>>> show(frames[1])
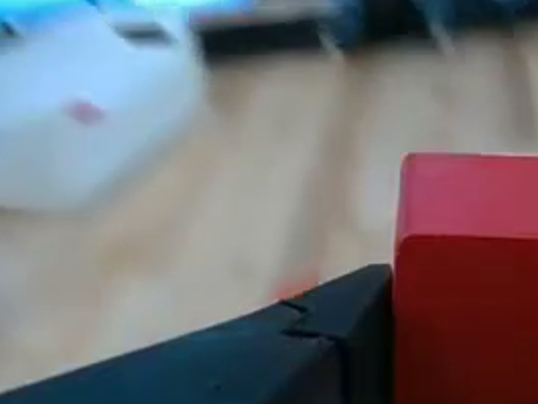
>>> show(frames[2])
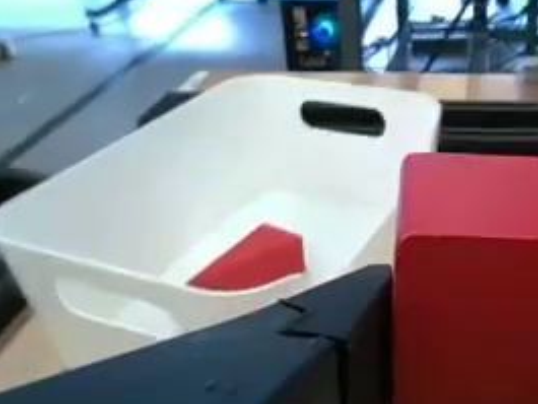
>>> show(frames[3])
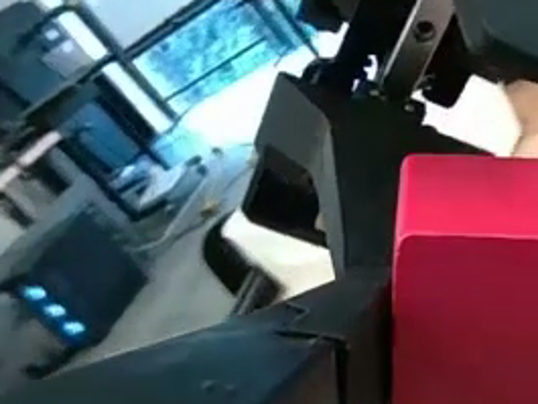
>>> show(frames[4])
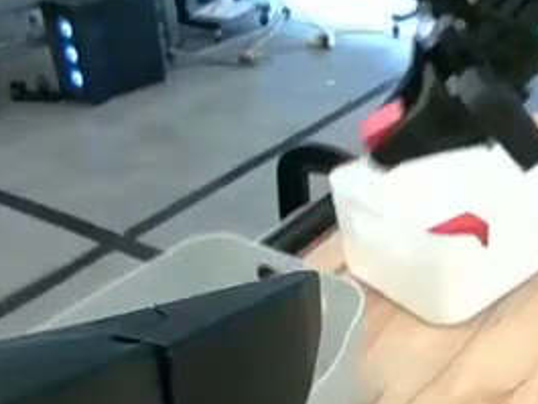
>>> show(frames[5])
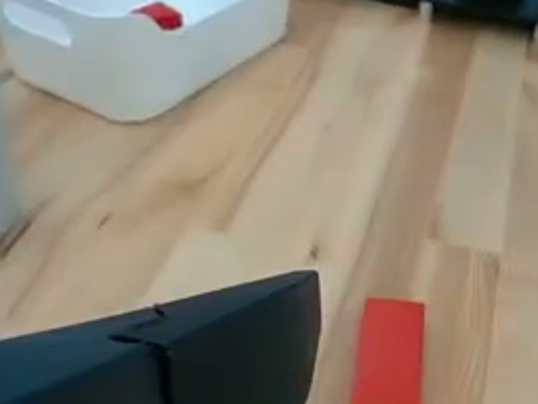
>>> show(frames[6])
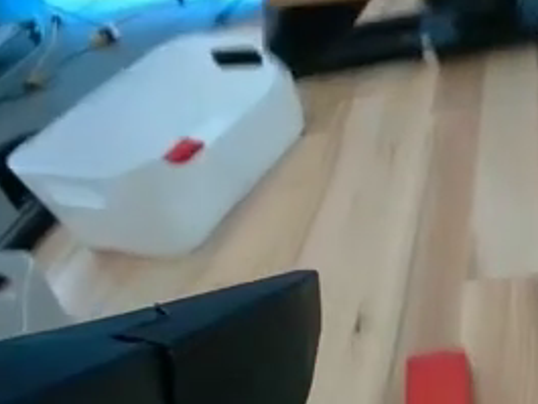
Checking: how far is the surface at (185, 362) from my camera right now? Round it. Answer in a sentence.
I'd say 7cm.

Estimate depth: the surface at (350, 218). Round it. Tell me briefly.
Looks like 45cm.

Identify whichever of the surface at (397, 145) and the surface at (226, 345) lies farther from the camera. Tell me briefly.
The surface at (397, 145), by depth.

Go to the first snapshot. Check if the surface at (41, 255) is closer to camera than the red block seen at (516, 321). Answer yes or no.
no

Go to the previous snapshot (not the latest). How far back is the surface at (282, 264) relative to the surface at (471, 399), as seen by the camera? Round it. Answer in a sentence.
The surface at (282, 264) is farther by 7cm.

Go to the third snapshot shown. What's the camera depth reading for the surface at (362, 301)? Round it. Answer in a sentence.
It's about 8cm away.

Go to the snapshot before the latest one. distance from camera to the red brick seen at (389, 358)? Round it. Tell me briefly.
About 30cm from the camera.

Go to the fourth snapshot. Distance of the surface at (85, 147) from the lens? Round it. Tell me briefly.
About 293cm from the camera.

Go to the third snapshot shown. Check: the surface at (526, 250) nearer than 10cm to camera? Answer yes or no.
yes

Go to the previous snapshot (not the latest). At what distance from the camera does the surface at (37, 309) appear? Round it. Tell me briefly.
Approximately 35cm.

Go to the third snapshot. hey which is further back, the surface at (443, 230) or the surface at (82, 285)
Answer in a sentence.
That's the surface at (82, 285).

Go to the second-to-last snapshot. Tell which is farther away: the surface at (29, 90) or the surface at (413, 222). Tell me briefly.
The surface at (29, 90), by depth.

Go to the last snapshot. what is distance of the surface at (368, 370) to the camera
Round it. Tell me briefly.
34cm from the camera.

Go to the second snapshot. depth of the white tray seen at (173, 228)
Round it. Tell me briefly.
Somewhere near 37cm.

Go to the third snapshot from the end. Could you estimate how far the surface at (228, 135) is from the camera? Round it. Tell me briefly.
Close to 289cm.

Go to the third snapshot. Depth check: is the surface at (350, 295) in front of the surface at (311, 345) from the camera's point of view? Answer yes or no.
no

